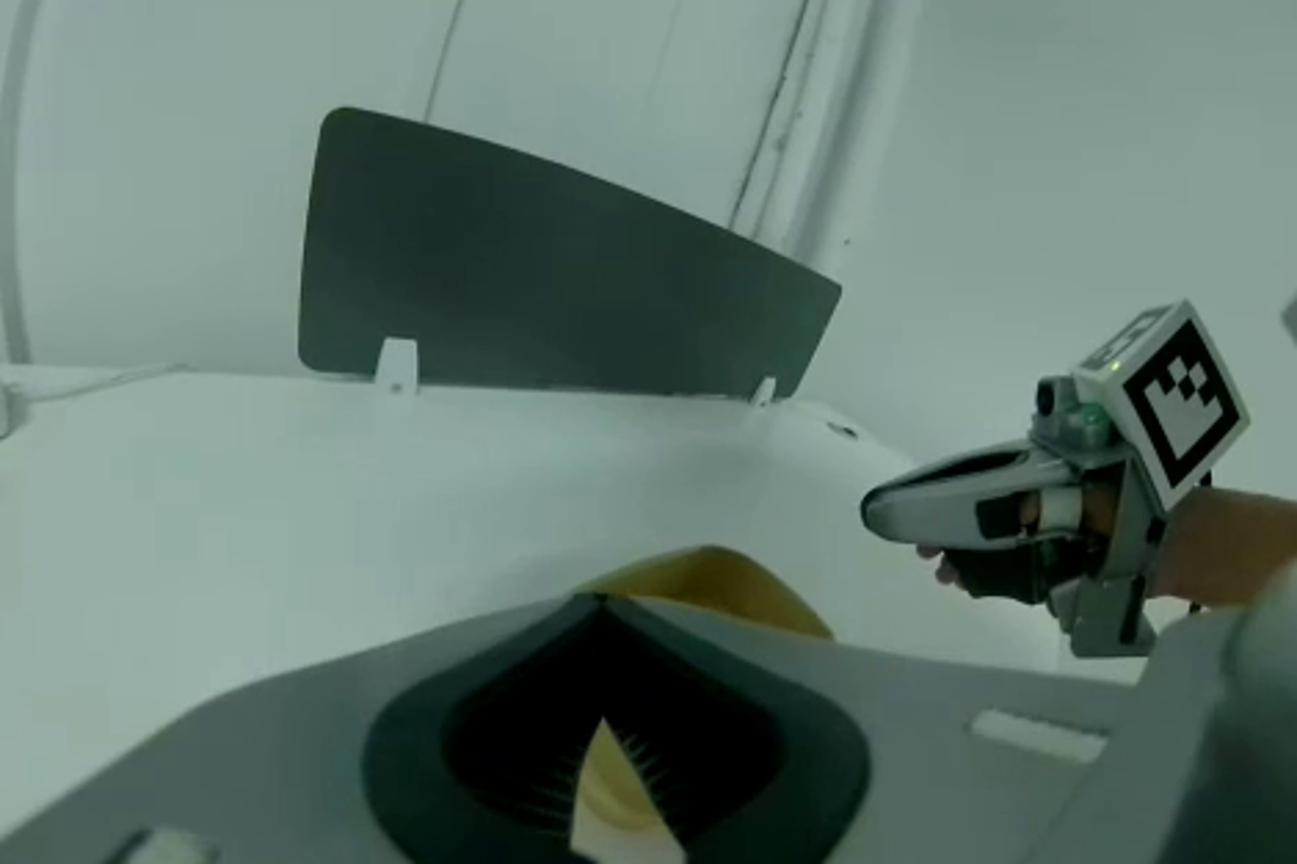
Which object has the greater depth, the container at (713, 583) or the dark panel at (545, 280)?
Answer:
the dark panel
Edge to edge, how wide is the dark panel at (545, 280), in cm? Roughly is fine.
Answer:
24 cm
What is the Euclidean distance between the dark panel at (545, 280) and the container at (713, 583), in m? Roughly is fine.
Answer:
0.32 m
